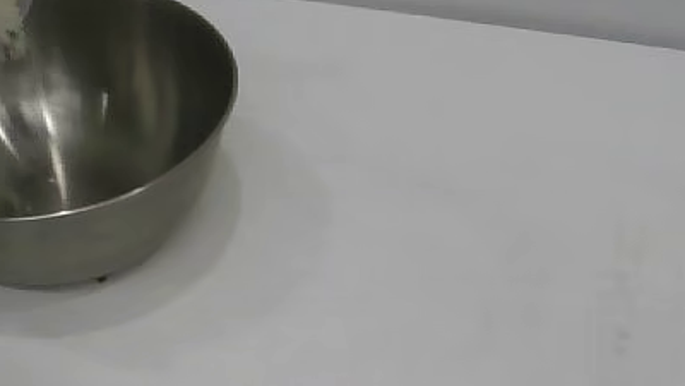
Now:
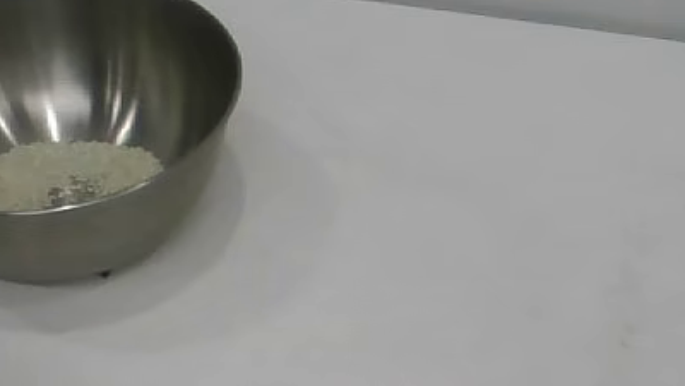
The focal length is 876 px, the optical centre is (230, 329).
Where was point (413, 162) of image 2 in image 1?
[409, 168]
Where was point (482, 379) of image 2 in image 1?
[478, 383]
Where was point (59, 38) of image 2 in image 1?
[57, 47]
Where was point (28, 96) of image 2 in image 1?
[26, 105]
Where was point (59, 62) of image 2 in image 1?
[56, 71]
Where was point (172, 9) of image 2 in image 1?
[168, 16]
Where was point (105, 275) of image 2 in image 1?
[101, 280]
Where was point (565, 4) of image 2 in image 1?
[560, 12]
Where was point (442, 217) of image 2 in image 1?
[438, 222]
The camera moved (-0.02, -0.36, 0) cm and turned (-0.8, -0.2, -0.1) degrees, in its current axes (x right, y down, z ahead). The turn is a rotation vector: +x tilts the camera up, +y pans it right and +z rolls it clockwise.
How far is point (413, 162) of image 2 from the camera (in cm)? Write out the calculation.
In image 1: (409, 168)
Lens distortion: small
Without the rotation = (409, 168) rotated by (0.8, 0.2, 0.1) degrees = (413, 156)
Parallax in y = 156 − 162 = -6 px, too small to triangulate
Depth ≈ 53.9 cm
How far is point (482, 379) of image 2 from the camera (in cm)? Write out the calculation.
In image 1: (478, 383)
Lens distortion: small
Without the rotation = (478, 383) rotated by (0.8, 0.2, 0.1) degrees = (481, 371)
Parallax in y = 371 − 379 = -8 px, too small to triangulate
Depth ≈ 42.5 cm
